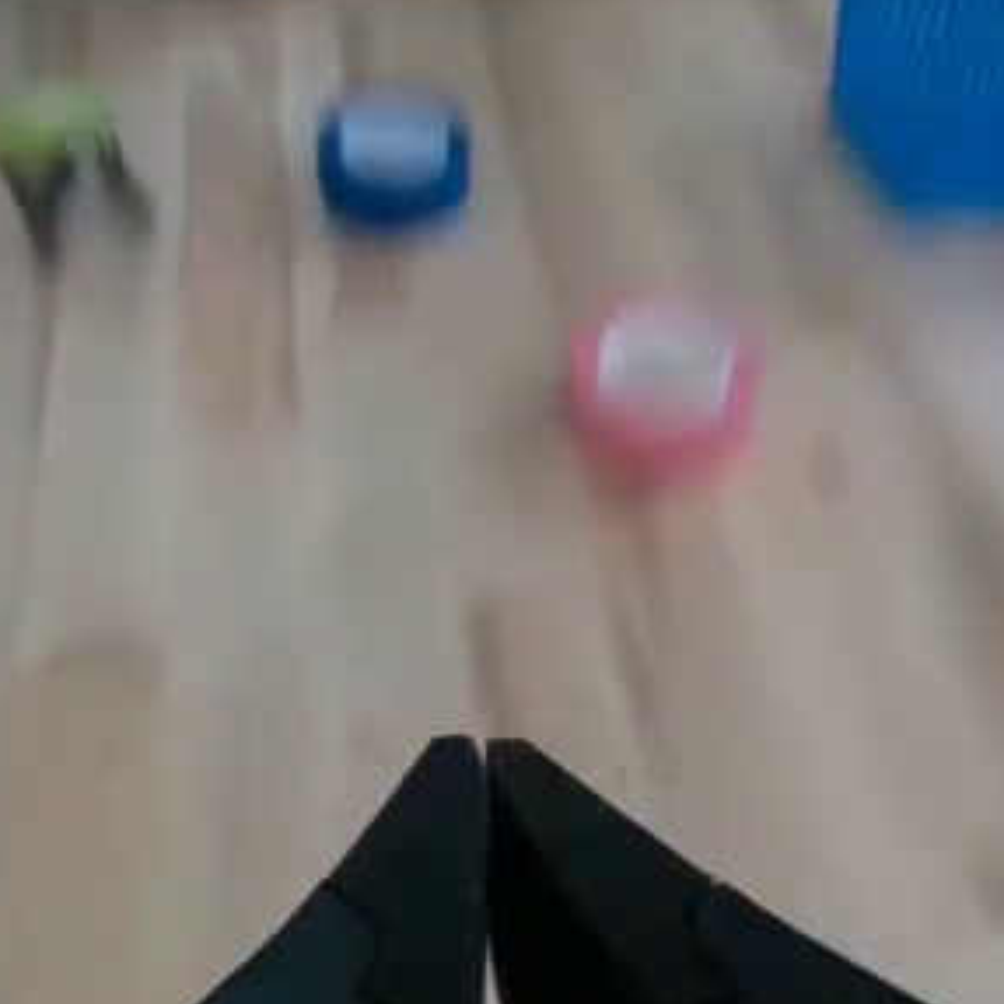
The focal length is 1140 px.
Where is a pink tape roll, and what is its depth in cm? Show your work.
Pixel: (662, 379)
Edges: (568, 391), (757, 391)
Apparent size = 757 − 568 = 189 px
Physical size ≈ 6.2 cm
Distance from the camera = focal length × physical size / apparent size = 1140 × 6.2 / 189 = 37.4 cm
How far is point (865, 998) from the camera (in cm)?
6.1
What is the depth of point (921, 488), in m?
0.368
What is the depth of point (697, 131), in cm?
48.4
